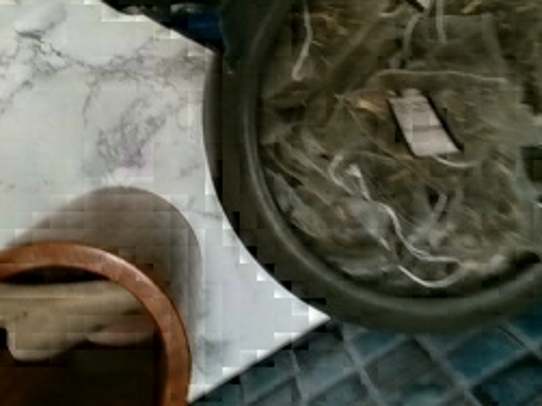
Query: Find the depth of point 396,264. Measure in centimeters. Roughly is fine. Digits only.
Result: 24
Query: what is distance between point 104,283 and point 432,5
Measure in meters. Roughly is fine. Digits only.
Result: 0.16
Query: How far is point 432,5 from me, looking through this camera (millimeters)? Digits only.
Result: 221
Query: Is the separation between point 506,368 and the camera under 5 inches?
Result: no
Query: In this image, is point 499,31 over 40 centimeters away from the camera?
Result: no
